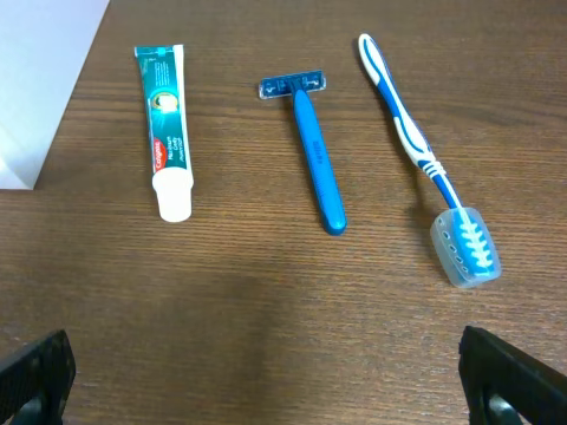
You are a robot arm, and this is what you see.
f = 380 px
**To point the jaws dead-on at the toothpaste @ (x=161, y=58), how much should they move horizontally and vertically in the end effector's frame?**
Left 2.6 in, then up 2.3 in.

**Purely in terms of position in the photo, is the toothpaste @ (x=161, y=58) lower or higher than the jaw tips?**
Higher.

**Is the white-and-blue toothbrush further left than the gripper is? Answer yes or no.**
No.

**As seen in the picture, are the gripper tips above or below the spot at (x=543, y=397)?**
Above.

